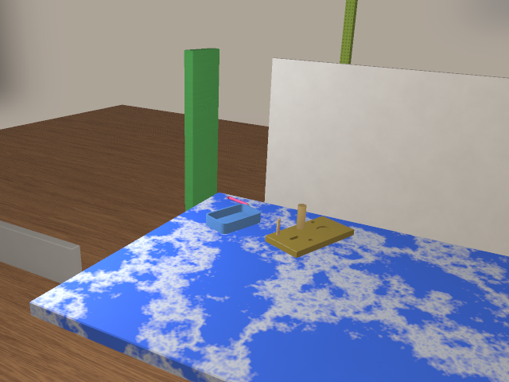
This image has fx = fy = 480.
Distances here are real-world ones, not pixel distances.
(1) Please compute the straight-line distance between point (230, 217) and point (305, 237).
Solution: 8 inches
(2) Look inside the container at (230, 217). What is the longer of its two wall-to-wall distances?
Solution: 5 inches
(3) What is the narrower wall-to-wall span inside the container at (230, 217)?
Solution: 3 inches
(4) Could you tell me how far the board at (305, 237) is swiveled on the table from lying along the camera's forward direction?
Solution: 48 deg
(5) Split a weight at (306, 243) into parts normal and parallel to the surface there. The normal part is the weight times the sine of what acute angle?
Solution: 87 deg
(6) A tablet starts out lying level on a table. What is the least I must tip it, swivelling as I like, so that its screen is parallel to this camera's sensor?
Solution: 70 deg
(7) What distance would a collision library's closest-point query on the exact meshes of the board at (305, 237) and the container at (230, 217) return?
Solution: 3 inches
